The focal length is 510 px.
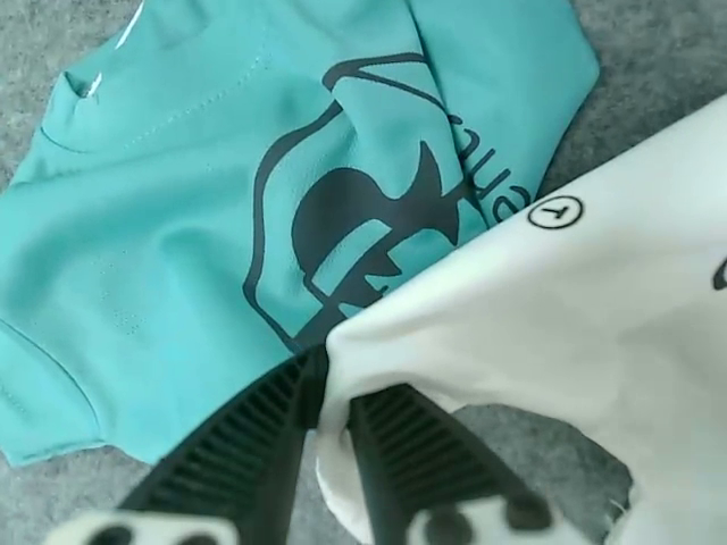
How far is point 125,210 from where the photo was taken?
0.161m

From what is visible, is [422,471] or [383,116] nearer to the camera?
[422,471]

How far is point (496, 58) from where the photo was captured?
0.160 m

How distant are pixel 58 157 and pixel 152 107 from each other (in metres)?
0.041

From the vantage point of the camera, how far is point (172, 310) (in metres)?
0.158

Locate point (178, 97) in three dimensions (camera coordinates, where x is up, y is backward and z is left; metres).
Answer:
(0.056, -0.164, 0.058)

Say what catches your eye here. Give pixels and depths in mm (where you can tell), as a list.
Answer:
- teal shirt (194, 193): 157 mm
- white shirt (591, 319)

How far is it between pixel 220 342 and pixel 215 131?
65mm

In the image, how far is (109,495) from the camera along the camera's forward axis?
194 mm

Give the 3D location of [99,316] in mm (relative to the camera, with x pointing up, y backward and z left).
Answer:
(-14, -163, 83)

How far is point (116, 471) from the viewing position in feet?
0.638

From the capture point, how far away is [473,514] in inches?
3.00

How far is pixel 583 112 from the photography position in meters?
0.174

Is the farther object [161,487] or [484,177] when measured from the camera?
[484,177]

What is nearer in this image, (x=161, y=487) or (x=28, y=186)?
(x=161, y=487)

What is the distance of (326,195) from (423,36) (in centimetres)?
6.0

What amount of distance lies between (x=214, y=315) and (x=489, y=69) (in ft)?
0.373

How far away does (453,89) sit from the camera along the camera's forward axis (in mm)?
162
